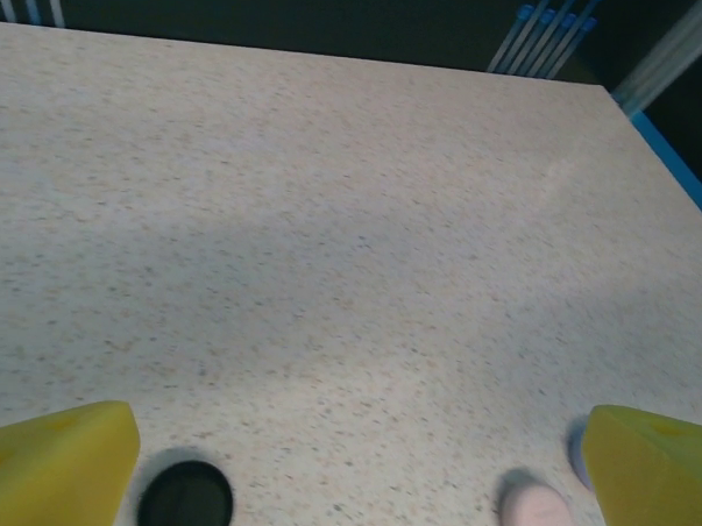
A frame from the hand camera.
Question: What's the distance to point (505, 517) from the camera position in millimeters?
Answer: 293 millimetres

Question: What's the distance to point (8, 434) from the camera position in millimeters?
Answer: 72 millimetres

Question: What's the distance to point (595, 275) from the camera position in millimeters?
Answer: 459 millimetres

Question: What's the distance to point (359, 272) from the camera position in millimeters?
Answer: 371 millimetres

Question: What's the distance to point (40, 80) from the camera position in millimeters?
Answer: 376 millimetres

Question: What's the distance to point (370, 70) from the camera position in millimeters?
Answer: 532 millimetres

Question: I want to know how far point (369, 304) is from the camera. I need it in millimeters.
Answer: 358 millimetres

